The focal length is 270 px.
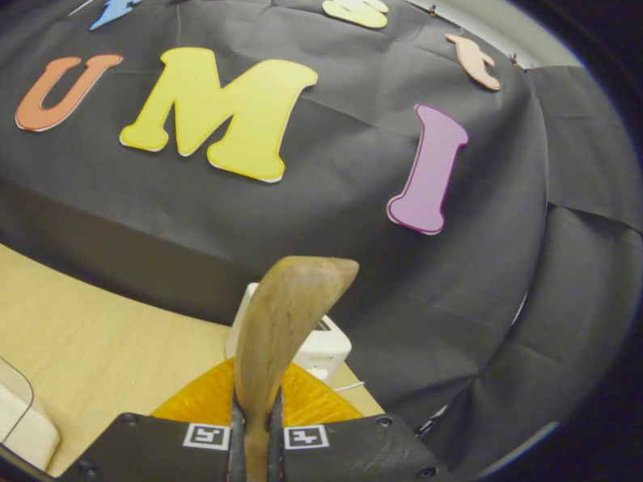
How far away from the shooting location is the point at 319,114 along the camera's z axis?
48.3 cm

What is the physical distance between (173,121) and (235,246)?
31.9cm

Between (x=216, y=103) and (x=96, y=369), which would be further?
(x=216, y=103)

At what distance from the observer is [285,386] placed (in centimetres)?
9.7

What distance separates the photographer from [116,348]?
0.289 metres

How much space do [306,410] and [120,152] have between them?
581 millimetres

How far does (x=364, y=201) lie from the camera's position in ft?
1.669

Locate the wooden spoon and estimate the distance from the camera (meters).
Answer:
[283, 325], 0.078 meters

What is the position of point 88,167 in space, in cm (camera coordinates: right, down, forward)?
(-46.8, -19.7, 37.9)

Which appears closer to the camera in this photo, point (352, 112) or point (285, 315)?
point (285, 315)

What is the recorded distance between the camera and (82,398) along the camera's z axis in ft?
0.524

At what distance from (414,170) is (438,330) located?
1.375ft

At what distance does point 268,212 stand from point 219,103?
0.276 m

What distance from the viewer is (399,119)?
50.7 cm

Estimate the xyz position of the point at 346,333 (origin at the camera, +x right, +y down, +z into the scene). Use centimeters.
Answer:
(6.9, 24.2, 59.5)

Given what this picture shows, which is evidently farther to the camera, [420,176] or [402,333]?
[402,333]

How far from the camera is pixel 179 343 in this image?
39.6cm

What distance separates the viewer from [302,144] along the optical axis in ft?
1.579
